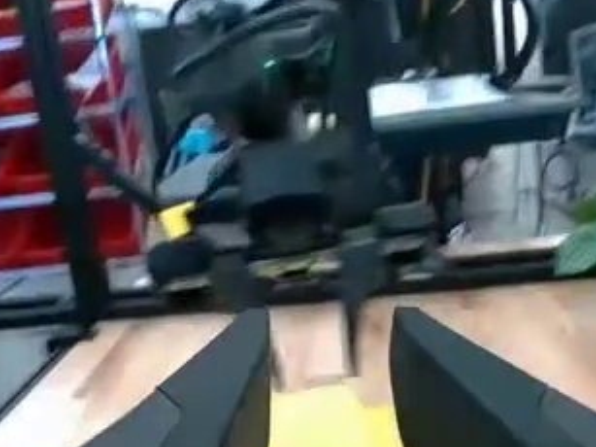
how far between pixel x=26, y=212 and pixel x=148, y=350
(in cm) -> 315 centimetres.
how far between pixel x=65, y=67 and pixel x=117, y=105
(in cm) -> 272 centimetres.
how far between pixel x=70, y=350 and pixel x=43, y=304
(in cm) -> 16 centimetres.
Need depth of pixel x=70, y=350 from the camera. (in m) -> 0.73 metres.
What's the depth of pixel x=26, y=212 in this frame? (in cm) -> 352 centimetres.
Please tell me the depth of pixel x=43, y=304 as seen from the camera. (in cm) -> 86 centimetres.
